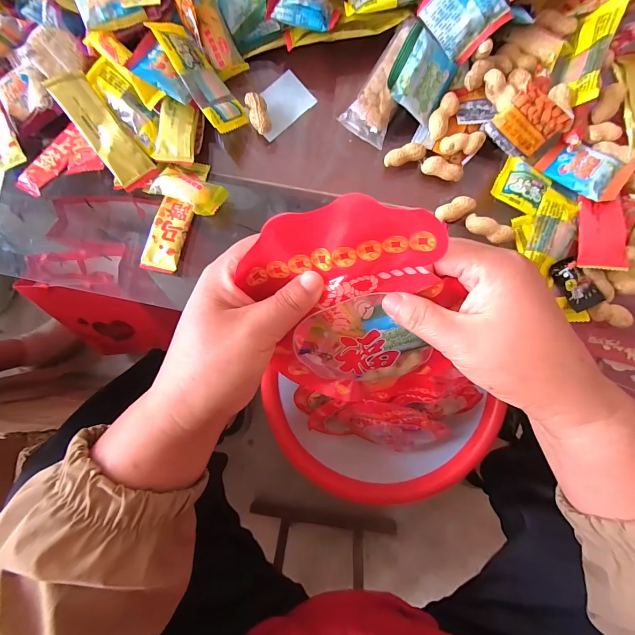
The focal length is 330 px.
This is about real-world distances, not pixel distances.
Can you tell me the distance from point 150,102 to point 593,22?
37.8 cm

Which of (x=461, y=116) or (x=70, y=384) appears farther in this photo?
(x=70, y=384)

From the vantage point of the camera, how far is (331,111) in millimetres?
299

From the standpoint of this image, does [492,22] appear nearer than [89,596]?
No

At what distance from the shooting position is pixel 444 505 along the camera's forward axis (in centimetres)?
74.6

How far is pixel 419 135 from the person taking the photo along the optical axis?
287mm

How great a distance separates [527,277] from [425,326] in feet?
0.194

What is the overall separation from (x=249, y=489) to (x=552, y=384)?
73.3 cm

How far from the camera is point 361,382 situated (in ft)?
0.981

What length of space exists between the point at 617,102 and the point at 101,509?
478mm

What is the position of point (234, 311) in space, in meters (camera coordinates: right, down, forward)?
(-0.048, -0.003, 0.189)

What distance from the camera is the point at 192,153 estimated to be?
0.926ft

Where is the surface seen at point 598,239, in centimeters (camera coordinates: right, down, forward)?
(22.1, -6.2, 25.6)

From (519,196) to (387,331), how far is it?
17.1 cm

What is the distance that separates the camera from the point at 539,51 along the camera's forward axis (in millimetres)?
274

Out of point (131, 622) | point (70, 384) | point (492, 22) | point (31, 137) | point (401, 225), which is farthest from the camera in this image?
point (70, 384)

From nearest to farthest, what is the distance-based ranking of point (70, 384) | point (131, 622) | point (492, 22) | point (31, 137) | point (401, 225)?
point (401, 225)
point (131, 622)
point (492, 22)
point (31, 137)
point (70, 384)

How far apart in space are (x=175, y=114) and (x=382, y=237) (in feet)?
0.746

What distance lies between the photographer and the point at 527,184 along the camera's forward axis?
0.895 feet

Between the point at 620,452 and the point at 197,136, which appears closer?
the point at 620,452

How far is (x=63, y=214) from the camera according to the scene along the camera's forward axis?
21.19 inches

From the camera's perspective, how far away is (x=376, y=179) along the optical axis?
308mm

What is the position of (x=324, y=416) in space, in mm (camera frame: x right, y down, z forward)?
(10, 152, 501)
